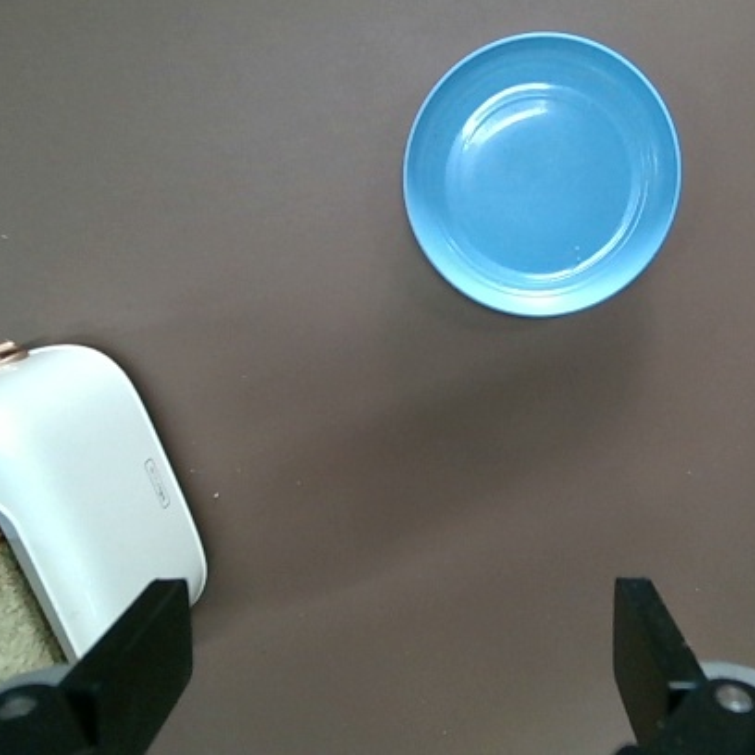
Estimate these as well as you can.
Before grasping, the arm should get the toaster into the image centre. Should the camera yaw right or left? Left
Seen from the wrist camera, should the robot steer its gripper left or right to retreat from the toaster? Right
